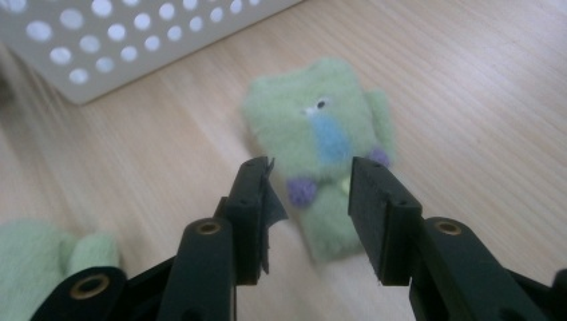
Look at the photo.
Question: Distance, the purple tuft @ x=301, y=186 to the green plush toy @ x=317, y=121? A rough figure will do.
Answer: 0.03 m

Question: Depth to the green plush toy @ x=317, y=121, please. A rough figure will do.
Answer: 0.15 m

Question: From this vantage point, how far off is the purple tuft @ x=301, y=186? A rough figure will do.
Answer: 0.14 m

